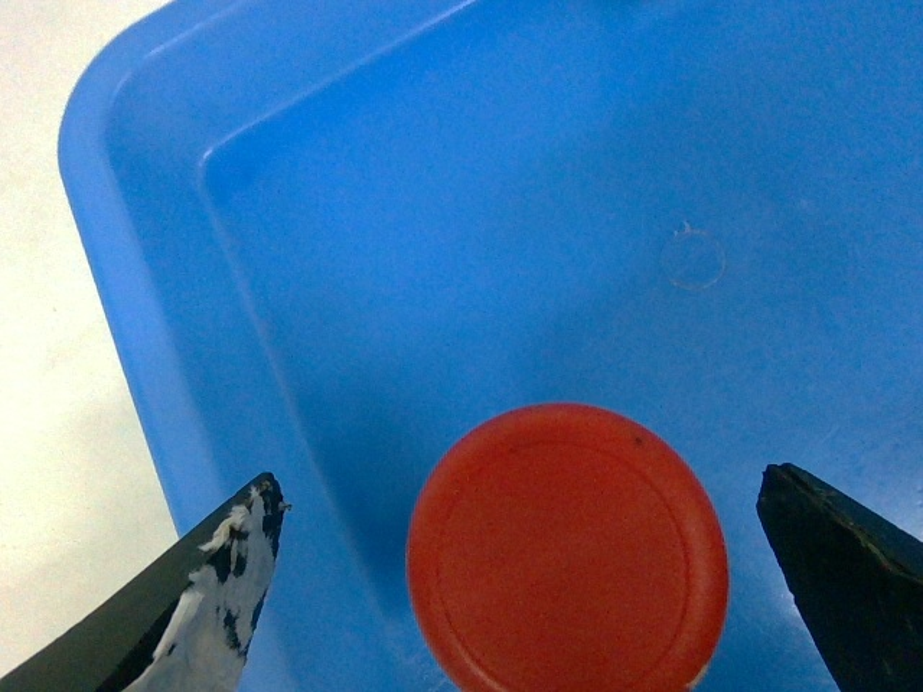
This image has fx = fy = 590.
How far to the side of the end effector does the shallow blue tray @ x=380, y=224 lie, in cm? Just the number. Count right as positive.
-3.5
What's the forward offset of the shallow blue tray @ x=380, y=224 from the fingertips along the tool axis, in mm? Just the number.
88
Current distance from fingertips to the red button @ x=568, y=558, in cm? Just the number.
3.0
